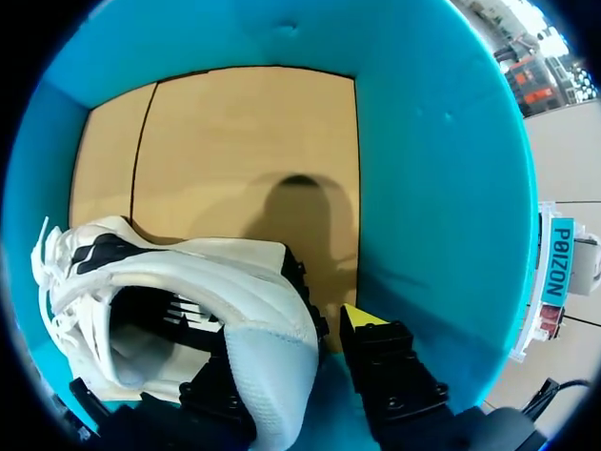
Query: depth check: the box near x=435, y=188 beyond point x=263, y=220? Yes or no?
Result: No.
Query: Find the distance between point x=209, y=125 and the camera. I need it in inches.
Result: 5.7 inches.
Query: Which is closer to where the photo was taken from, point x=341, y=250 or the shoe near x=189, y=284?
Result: The shoe near x=189, y=284.
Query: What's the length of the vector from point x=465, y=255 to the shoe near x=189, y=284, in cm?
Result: 10.9 centimeters.
